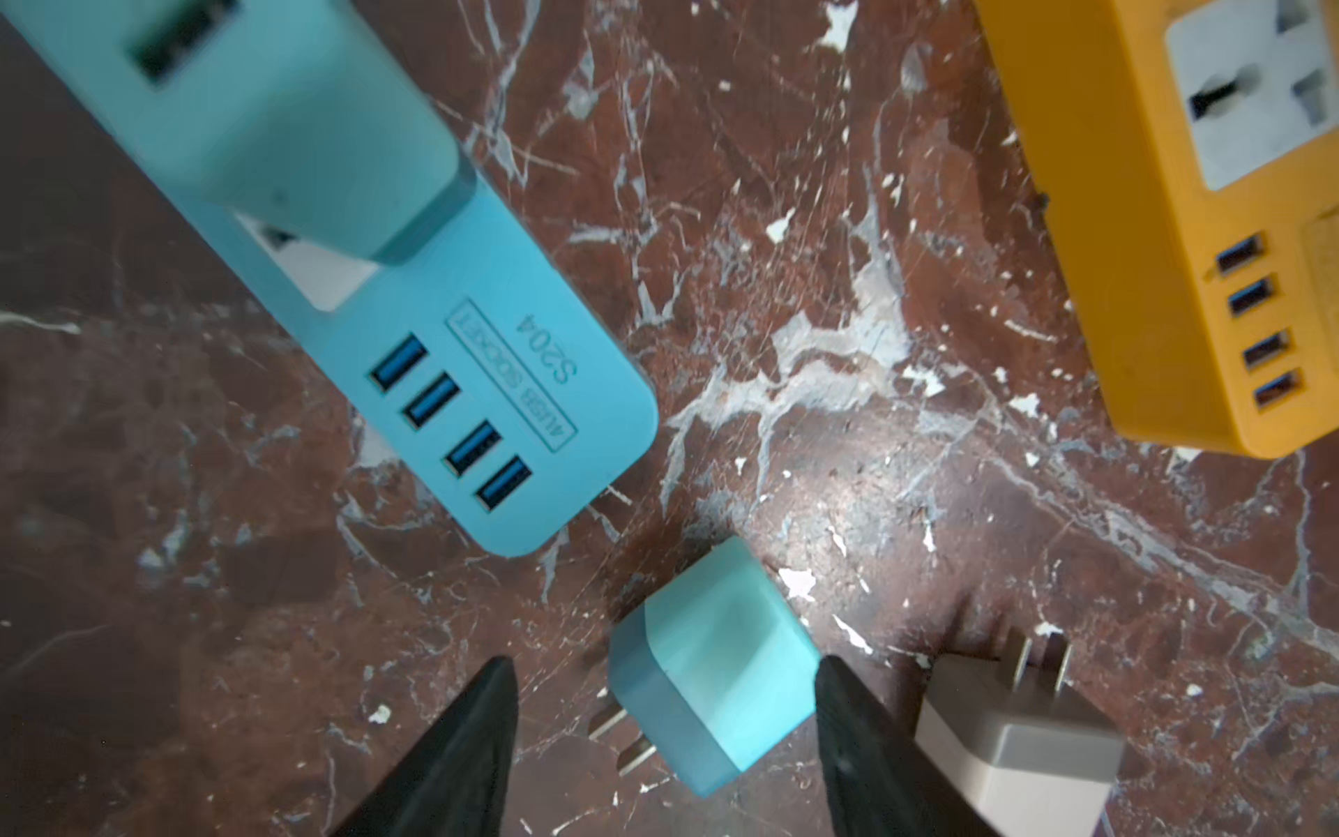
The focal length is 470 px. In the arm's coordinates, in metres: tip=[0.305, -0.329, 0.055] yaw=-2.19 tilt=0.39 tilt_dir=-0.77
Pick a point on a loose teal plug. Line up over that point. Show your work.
Loose teal plug: at (714, 667)
Where the gripper would land: (661, 622)
Error right in the image ≈ 0.013 m
Error up in the image ≈ -0.009 m
Image right, in the arm's axes = (cos(yaw), sin(yaw)) = (cos(-2.19), sin(-2.19)) = (-0.580, -0.814)
Image up, in the arm's axes = (-sin(yaw), cos(yaw)) = (0.814, -0.580)
Move = error right × image right + error up × image up = 0.013 × (-0.580, -0.814) + (-0.009) × (0.814, -0.580) = (-0.015, -0.005) m
New position = tip + move = (0.305, -0.329) + (-0.015, -0.005) = (0.290, -0.334) m
Distance to move = √((-0.015)² + (-0.005)²) = 0.016 m
Already lined up (within 0.02 m)? 0.016 < 0.02, so yes
